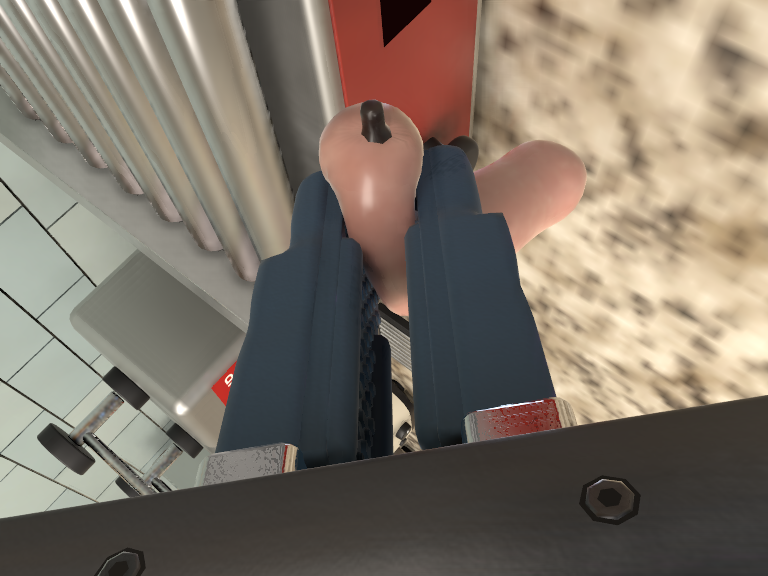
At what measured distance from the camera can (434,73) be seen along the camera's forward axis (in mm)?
325

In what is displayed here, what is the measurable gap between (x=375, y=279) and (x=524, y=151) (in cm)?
8.5

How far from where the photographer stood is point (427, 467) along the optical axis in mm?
67

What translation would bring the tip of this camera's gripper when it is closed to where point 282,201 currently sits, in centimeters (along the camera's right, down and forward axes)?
(-4.7, -2.3, 16.6)

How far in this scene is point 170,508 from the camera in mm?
70

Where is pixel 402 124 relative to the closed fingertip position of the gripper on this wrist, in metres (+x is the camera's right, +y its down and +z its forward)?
(0.001, -0.013, -0.030)

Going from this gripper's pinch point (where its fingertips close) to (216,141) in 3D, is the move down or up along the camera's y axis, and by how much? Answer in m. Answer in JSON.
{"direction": "up", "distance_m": 0.041}

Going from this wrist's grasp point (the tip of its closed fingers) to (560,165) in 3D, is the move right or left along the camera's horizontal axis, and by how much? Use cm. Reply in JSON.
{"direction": "right", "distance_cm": 4.6}

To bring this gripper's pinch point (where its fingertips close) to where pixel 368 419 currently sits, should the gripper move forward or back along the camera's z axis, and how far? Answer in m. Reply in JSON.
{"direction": "back", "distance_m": 0.037}

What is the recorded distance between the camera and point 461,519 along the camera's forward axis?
61 millimetres

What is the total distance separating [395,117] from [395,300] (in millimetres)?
35

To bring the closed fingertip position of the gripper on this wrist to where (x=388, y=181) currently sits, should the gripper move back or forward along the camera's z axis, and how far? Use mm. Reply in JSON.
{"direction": "back", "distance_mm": 34}

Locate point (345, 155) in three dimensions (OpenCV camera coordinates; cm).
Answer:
(-0.6, -2.2, 12.0)

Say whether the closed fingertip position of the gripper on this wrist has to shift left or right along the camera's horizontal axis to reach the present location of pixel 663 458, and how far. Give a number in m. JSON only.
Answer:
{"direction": "right", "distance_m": 0.022}

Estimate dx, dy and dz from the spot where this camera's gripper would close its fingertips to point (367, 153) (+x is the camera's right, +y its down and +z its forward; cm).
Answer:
(-0.5, -0.7, -3.4)

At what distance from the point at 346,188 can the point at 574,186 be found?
9.9 cm

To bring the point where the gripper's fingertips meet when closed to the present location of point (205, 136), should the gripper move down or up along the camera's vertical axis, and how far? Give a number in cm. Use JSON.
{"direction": "up", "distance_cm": 4.3}

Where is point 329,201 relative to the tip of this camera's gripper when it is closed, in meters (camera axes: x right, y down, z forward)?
(-0.012, -0.001, -0.018)

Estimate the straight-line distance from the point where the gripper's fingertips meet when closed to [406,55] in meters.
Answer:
0.164

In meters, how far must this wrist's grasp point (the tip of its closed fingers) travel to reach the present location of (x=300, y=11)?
0.119
